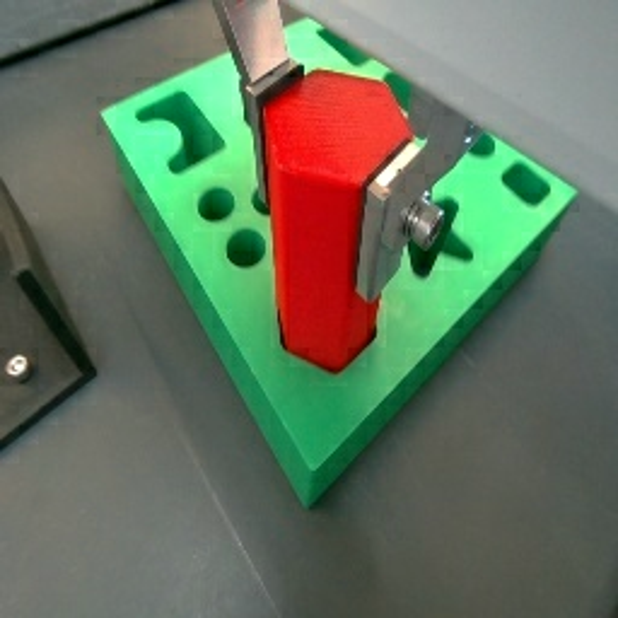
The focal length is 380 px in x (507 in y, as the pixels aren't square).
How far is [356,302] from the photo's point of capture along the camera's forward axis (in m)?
0.147

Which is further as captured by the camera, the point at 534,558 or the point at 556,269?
the point at 556,269

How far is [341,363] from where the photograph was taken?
170 millimetres

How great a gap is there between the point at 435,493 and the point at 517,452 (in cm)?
5.4

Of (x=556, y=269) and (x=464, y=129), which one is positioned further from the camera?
(x=556, y=269)

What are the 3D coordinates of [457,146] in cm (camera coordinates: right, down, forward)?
(4.2, -3.3, 10.1)

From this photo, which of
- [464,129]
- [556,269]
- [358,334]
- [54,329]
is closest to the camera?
[464,129]

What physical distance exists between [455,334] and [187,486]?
0.519 ft

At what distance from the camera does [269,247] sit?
0.678 feet

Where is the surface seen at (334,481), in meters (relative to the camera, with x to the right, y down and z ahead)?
(0.017, 0.069, 0.201)

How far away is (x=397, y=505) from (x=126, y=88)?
35.1cm

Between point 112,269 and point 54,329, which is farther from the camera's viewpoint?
point 112,269

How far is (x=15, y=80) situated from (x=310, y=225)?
37.4cm

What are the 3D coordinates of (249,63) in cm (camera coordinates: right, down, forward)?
(-1.8, -6.4, 12.9)

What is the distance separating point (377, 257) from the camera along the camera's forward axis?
0.123 meters

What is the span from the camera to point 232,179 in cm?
22.9

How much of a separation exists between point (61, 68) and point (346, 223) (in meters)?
0.374

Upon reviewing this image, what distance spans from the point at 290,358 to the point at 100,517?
0.115 metres

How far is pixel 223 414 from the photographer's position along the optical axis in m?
0.215

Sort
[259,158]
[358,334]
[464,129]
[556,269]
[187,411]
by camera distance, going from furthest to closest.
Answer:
[556,269] → [187,411] → [358,334] → [259,158] → [464,129]

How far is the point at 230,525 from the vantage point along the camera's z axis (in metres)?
0.189

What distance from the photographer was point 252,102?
13.2 centimetres

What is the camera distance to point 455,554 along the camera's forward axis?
0.618 feet
